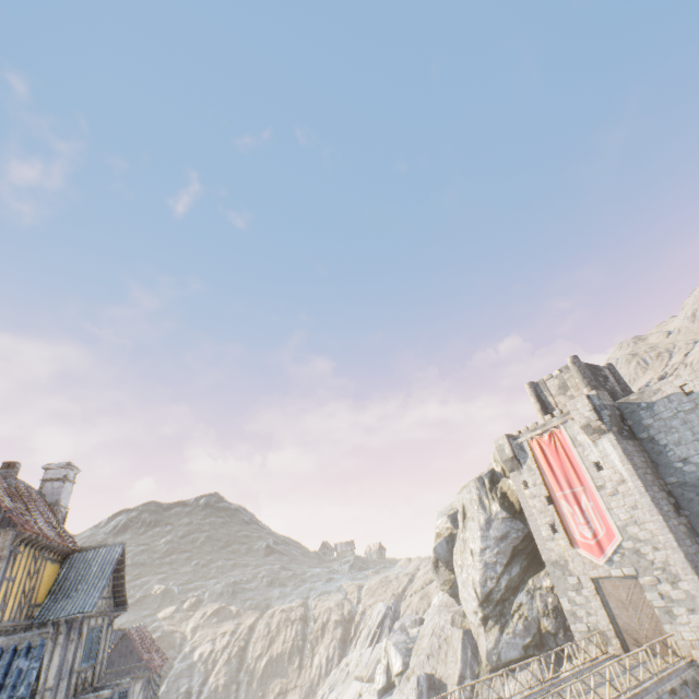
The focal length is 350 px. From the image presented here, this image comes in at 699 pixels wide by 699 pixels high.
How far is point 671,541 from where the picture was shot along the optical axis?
20094mm

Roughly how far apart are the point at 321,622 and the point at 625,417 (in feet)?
189

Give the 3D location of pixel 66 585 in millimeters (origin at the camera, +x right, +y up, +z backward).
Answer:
(-13482, -11248, -16625)

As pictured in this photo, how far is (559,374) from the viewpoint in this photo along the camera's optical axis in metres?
32.5

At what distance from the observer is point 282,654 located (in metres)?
52.7

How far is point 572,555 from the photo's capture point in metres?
24.6

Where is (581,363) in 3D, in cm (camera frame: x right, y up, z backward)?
(2049, -121, -3086)

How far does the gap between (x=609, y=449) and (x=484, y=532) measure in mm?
13581

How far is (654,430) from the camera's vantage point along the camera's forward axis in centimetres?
2388

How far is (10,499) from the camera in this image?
47.8 feet

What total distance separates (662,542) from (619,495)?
296 cm

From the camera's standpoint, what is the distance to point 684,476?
73.0 feet

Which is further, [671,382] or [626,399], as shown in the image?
[626,399]

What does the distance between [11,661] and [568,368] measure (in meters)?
36.6

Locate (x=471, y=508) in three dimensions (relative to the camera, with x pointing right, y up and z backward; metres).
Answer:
(12.05, -15.73, -34.59)

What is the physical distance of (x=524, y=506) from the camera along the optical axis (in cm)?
2819

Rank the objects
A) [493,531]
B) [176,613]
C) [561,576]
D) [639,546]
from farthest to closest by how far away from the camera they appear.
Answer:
[176,613], [493,531], [561,576], [639,546]

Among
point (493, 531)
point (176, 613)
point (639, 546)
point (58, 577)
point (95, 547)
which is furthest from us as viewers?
point (176, 613)

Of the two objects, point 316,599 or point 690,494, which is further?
point 316,599

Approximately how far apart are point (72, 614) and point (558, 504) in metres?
29.5

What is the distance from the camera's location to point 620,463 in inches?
896

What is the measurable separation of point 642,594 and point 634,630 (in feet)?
7.64

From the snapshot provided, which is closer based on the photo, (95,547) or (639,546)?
(95,547)
